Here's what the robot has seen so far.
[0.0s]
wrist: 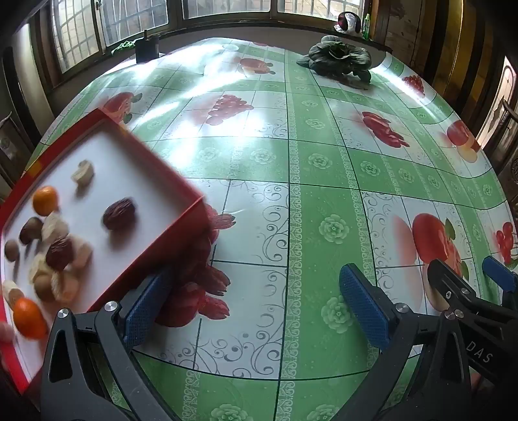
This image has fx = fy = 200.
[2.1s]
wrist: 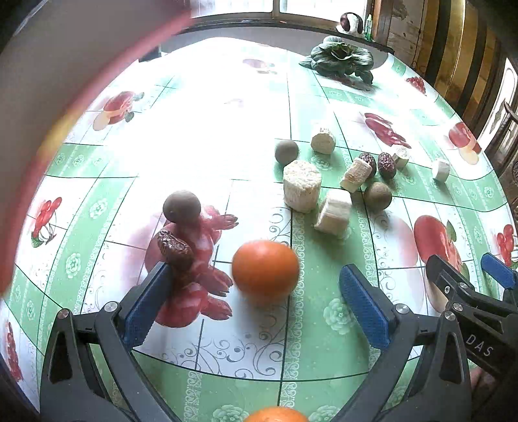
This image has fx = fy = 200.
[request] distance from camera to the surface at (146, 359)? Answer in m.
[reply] 0.080 m
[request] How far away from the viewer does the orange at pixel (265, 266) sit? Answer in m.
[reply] 0.085 m
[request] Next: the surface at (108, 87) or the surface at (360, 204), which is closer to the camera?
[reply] the surface at (360, 204)
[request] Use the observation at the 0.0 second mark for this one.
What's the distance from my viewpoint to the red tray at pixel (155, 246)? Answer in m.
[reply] 0.090 m
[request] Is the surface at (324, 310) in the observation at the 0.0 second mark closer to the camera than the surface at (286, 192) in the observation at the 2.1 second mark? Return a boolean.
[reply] true
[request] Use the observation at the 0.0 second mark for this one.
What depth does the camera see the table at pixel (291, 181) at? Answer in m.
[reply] 0.157 m
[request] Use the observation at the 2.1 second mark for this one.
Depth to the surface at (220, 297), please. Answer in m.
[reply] 0.107 m
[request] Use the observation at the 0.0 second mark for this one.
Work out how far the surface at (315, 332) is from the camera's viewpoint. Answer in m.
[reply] 0.094 m
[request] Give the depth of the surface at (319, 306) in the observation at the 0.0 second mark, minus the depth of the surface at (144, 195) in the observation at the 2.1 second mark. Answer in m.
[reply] -0.048 m
